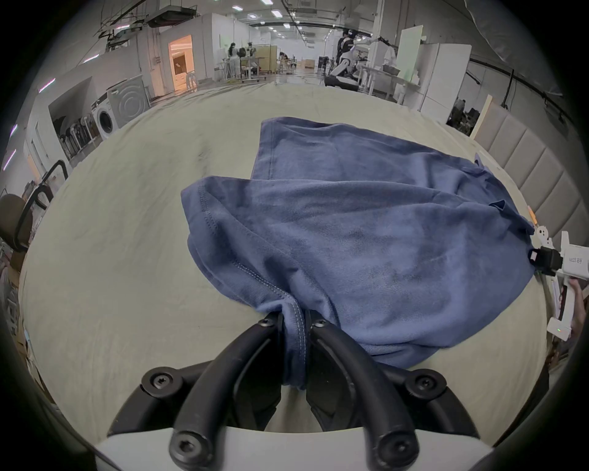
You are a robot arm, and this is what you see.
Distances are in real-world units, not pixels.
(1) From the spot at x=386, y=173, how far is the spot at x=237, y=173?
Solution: Looks like 0.16 m.
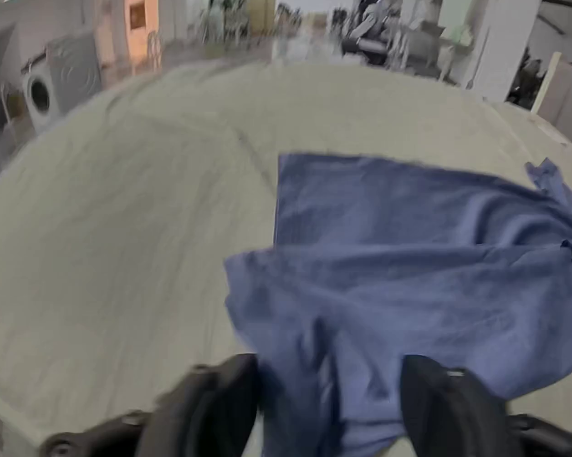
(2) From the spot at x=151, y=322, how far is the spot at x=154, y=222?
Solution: Looks like 0.11 m.
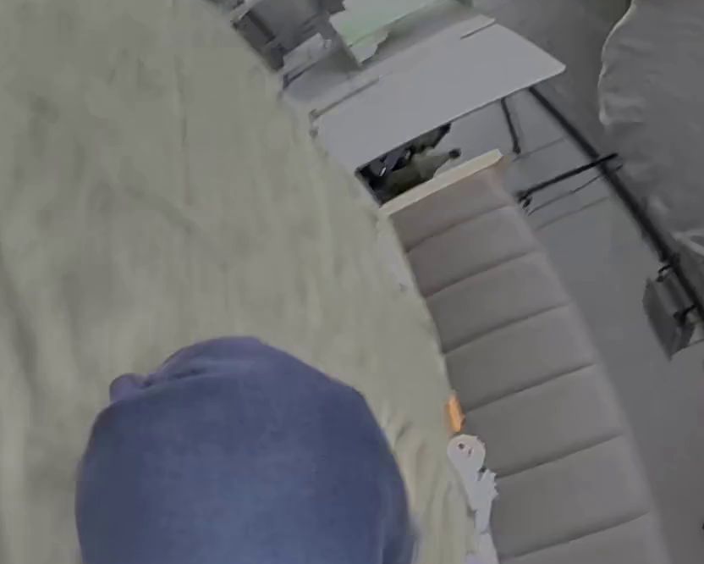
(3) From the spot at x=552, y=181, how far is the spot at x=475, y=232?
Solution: Looks like 0.71 m.
